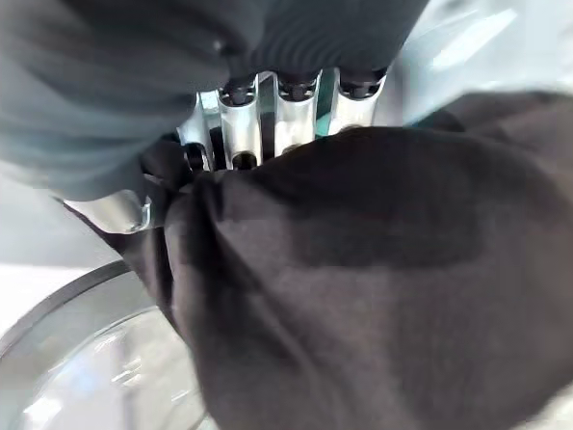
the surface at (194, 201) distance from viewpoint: 10.0 cm
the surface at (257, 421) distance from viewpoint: 8.1 cm
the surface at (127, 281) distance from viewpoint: 30.7 cm
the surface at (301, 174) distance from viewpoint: 10.2 cm
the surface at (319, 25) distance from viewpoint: 7.2 cm
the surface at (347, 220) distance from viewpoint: 9.5 cm
